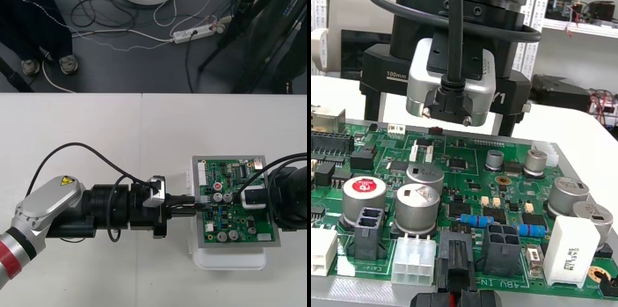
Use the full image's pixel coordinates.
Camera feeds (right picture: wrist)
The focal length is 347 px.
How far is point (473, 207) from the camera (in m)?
0.164
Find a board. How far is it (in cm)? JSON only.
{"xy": [468, 204], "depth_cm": 16.4}
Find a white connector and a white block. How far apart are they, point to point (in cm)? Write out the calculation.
White connector: at (415, 263), depth ~ 11.3 cm
White block: at (571, 250), depth ~ 11.3 cm
Difference in the image plane ~ 5.2 cm
Depth difference = 11.3 - 11.3 = 0.0 cm
Straight-line distance = sqrt(difference in the image plane**2 + depth difference**2) = sqrt(5.2**2 + 0.0**2) = 5.2 cm
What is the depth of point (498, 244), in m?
0.120
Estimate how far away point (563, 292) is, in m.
0.118
